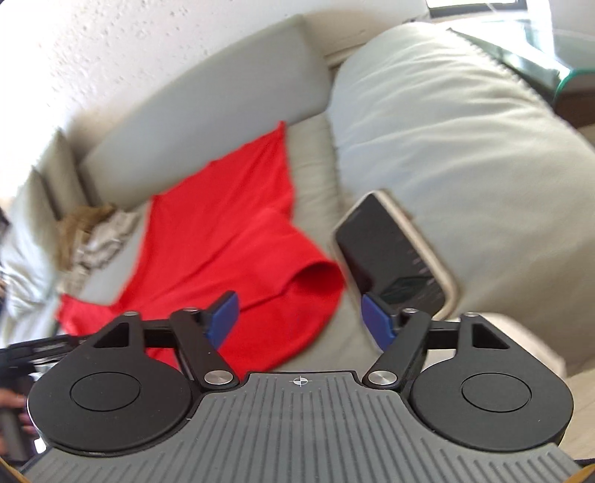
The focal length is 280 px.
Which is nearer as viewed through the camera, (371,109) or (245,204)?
(371,109)

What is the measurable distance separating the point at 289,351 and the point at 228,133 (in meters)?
0.558

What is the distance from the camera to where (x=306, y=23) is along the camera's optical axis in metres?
0.510

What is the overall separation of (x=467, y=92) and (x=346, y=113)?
22.4 cm

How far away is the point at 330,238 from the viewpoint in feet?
1.071

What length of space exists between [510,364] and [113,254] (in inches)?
30.18

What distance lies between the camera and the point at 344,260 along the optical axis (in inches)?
11.21

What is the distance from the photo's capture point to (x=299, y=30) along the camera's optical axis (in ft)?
1.627

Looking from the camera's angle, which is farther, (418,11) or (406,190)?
(418,11)

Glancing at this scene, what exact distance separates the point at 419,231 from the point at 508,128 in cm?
14.2

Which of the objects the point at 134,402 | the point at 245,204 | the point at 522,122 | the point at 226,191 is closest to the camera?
the point at 134,402

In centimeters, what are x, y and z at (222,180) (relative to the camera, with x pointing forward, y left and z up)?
(54.3, 16.8, 11.4)

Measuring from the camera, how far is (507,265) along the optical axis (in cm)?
15.1

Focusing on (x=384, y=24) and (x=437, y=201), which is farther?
(x=384, y=24)

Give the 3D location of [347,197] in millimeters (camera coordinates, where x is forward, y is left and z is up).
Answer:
(347, -55, 49)

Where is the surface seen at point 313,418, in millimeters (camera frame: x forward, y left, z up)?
(45, -2, -35)

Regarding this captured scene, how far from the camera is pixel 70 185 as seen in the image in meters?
0.699

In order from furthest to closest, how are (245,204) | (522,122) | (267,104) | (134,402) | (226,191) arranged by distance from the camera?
1. (267,104)
2. (226,191)
3. (245,204)
4. (522,122)
5. (134,402)

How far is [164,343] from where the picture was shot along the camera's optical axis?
0.080 meters

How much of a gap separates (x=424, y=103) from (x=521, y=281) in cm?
24.2

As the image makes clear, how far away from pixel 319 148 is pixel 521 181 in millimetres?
368

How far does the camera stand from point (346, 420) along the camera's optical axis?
0.045 metres

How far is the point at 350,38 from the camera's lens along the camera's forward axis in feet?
1.944
